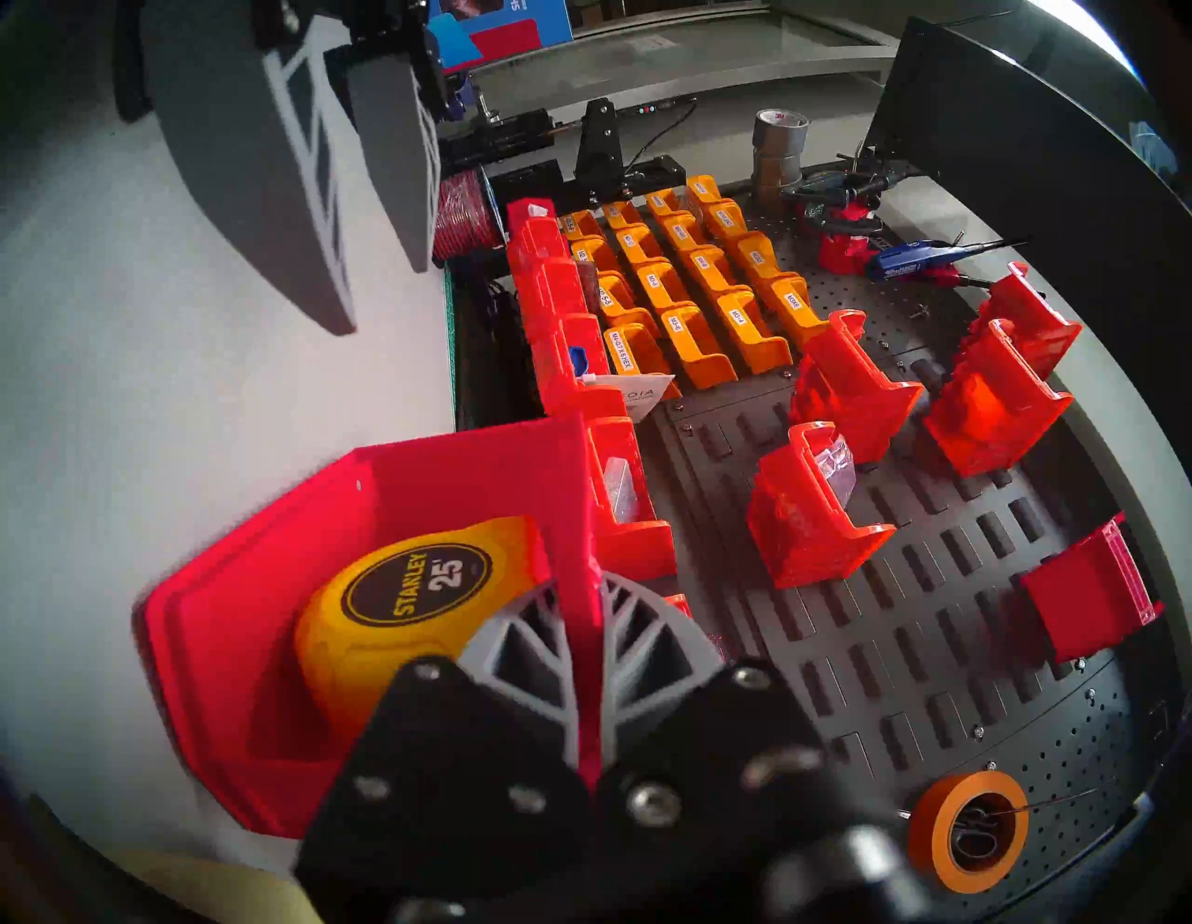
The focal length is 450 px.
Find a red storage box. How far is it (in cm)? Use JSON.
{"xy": [842, 390], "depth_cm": 39.7}
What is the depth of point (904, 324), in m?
0.60
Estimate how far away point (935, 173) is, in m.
0.73
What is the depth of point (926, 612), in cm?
41.0
